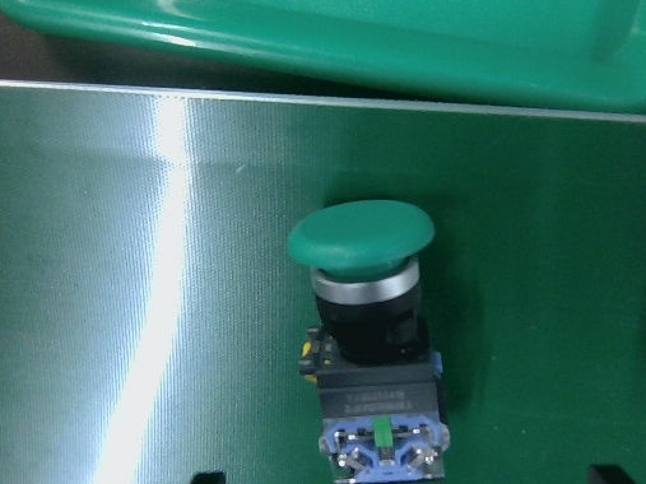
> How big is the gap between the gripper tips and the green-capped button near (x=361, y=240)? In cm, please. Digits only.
6.7
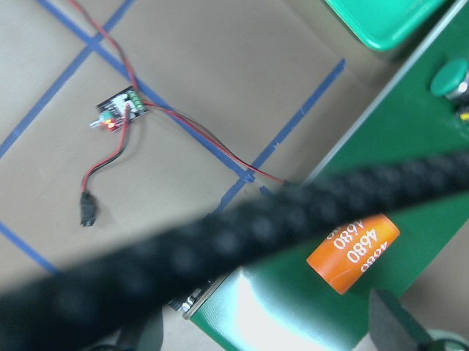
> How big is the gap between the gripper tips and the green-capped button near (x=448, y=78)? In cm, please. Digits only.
29.7
